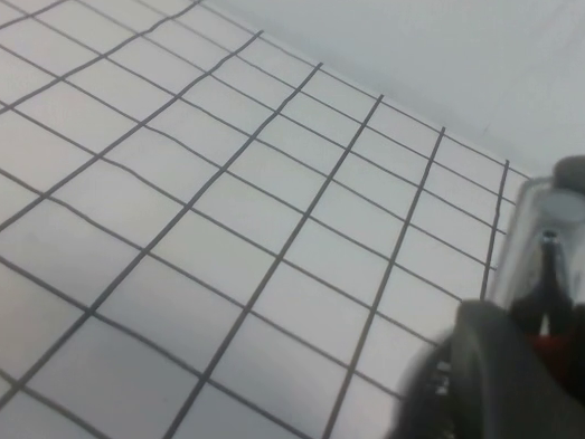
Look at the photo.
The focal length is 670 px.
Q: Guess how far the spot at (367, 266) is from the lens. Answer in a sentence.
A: I'd estimate 33.0 centimeters.
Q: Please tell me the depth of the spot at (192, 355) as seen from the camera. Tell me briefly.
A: Roughly 25.1 centimeters.
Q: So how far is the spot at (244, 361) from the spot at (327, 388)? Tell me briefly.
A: Best guess: 3.4 centimeters.
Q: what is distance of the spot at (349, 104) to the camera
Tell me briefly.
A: Looks like 45.5 centimeters.
